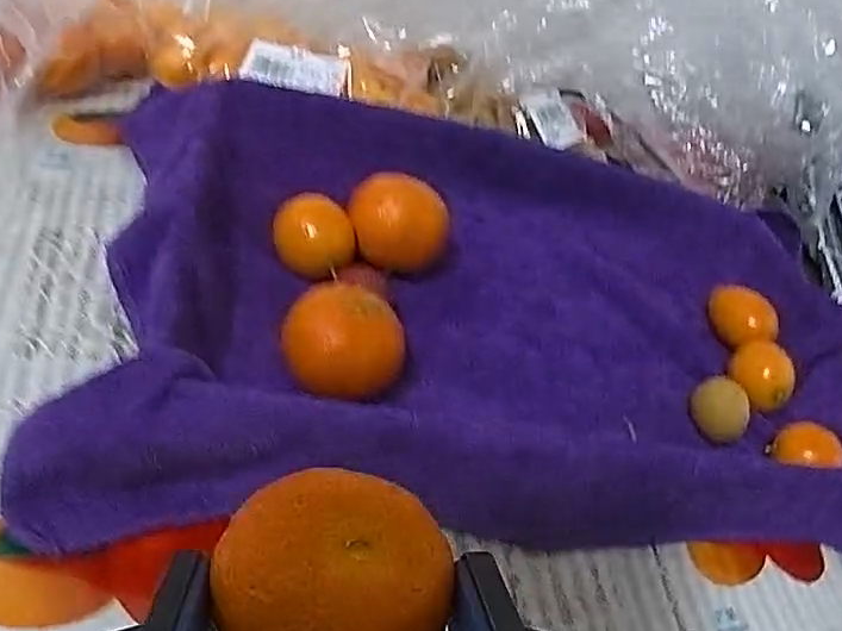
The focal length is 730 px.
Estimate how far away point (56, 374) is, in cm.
23.7
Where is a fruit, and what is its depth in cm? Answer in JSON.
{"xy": [332, 570], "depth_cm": 10.4}
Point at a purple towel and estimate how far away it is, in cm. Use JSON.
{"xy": [597, 372], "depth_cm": 29.7}
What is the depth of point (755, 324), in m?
0.322
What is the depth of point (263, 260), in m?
0.294
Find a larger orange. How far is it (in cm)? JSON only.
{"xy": [399, 216], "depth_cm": 28.7}
